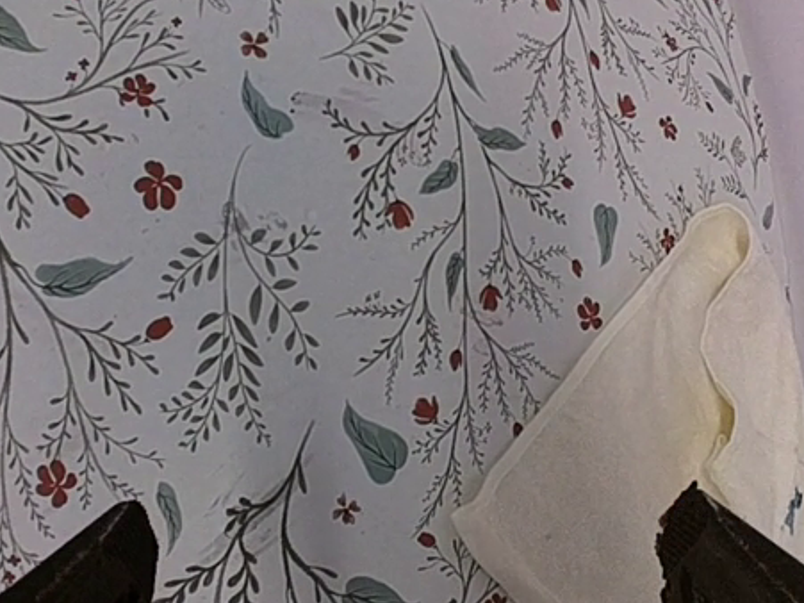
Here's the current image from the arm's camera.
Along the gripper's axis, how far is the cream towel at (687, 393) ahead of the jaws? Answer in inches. Around 6.7 inches forward.
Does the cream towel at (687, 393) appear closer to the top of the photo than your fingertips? Yes.
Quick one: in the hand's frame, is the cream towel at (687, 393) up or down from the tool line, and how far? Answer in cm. Move 12.4 centimetres down.
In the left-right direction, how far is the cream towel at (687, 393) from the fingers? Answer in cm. For the cream towel at (687, 393): 15.7 centimetres right.
